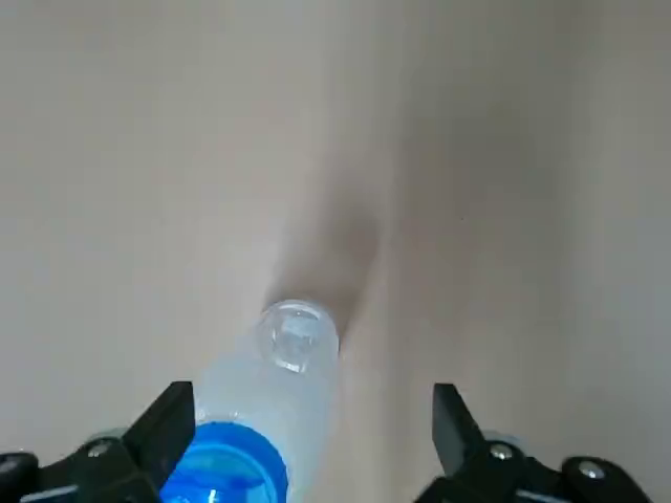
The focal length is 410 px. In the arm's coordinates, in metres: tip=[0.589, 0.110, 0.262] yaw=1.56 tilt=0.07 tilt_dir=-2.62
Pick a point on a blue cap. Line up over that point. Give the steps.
Blue cap: pixel (232, 465)
Going straight down, the gripper lands at: (341, 289)
Offset right in the picture ≈ -0.040 m
Offset up in the picture ≈ -0.044 m
Picture right, in the arm's axes = (cos(yaw), sin(yaw)) = (cos(1.56), sin(1.56)) = (0.011, 1.000)
Picture up, in the arm's axes = (-sin(yaw), cos(yaw)) = (-1.000, 0.011)
Move = offset right × picture right + offset up × picture up = -0.040 × (0.011, 1.000) + (-0.044) × (-1.000, 0.011) = (0.044, -0.040) m
Goal = tip + move = (0.589, 0.110) + (0.044, -0.040) = (0.633, 0.070) m
Distance to move = √(0.044² + (-0.040)²) = 0.059 m
Lined up already (within 0.02 m)? 0.059 ≥ 0.02, so no
